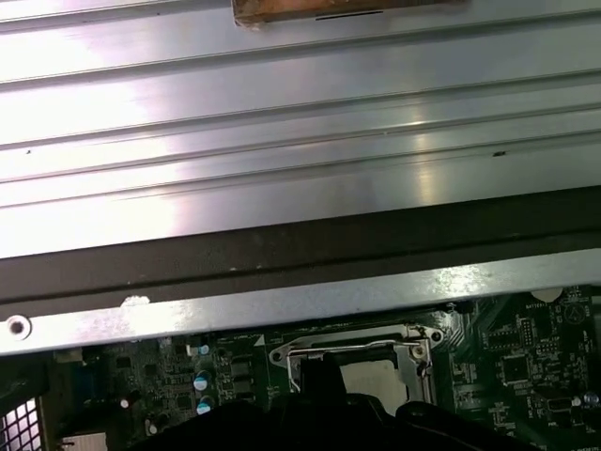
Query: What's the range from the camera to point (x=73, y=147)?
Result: It's roughly 246 millimetres from the lens.
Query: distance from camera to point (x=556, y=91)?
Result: It's roughly 249 millimetres from the lens.
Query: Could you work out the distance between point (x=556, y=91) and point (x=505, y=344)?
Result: Around 172 millimetres, point to point.
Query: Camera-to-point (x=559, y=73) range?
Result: I'd estimate 247 millimetres.
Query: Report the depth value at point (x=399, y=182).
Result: Maybe 248 millimetres.
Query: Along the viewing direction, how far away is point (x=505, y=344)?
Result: 219 millimetres from the camera.
